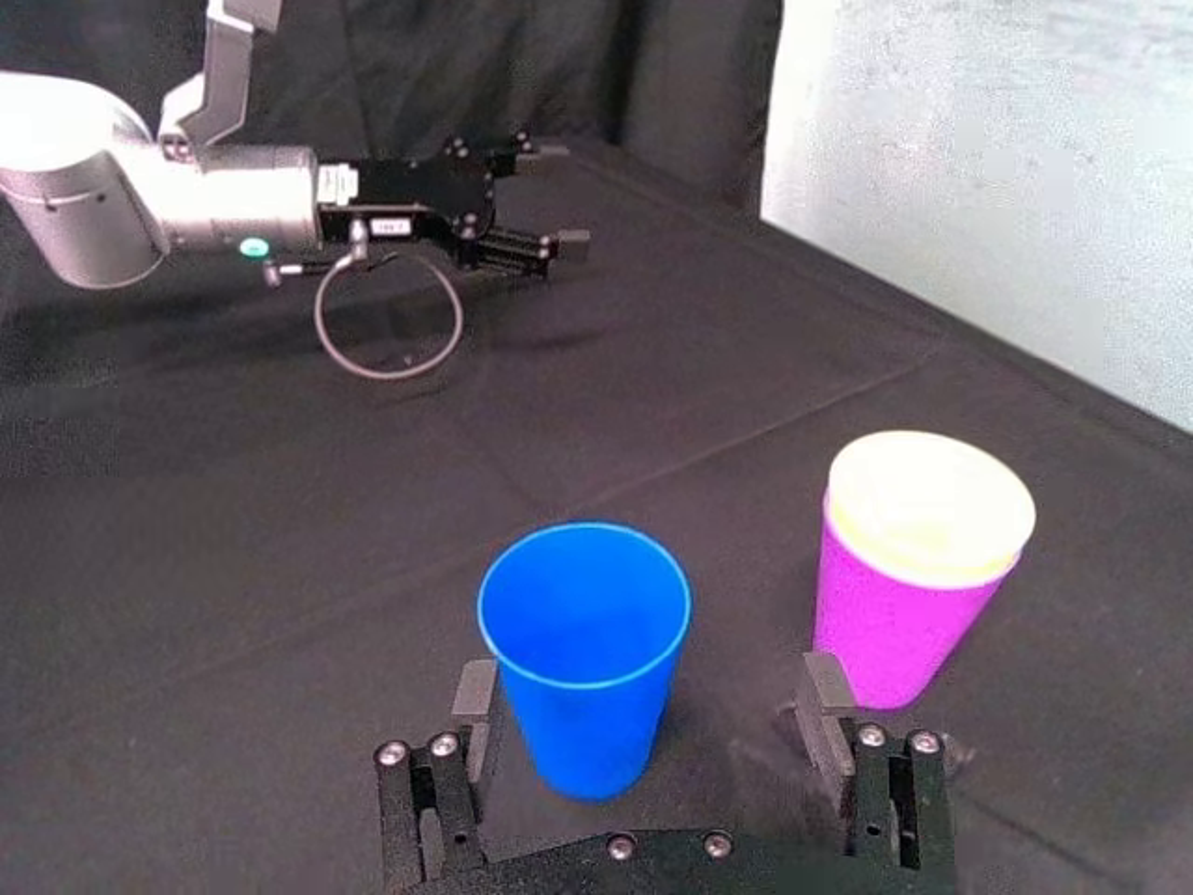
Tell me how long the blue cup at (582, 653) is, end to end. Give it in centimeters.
9.1
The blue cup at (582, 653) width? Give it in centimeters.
5.8
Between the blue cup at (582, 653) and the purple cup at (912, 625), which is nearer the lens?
purple cup
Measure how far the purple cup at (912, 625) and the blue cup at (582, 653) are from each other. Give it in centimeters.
11.7
